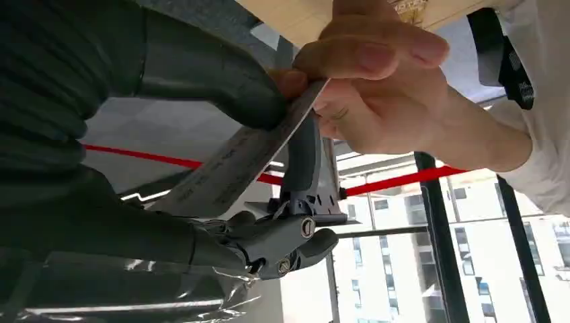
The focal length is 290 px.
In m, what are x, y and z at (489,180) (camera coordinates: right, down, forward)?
(2.065, 0.173, 2.924)

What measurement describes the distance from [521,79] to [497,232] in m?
2.506

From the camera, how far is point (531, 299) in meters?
2.414

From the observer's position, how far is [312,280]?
329.6 cm

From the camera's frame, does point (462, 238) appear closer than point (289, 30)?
No

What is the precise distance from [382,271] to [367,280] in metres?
0.229

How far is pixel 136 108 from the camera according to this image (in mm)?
2250

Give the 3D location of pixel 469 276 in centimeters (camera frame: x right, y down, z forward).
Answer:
(179.1, 110.3, 280.3)

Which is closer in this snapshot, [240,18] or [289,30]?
[289,30]

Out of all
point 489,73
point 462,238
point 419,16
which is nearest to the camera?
point 419,16

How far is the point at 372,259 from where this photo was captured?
3.536m

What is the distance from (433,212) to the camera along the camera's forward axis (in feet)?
9.841

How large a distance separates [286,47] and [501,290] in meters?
2.905

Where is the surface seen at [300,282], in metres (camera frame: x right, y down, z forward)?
(0.163, 1.272, 3.094)

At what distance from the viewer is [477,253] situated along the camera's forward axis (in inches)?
110.86

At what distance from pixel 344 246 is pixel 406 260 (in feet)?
2.555

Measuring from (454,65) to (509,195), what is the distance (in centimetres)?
143.1

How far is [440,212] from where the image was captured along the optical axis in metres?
2.978

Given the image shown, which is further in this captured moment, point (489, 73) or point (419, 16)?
point (489, 73)

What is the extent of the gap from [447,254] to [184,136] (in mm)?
2863

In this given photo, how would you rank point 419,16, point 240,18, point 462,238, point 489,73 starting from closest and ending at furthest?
point 419,16 < point 489,73 < point 240,18 < point 462,238

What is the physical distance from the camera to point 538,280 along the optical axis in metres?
2.416

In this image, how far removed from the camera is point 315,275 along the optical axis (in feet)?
11.087
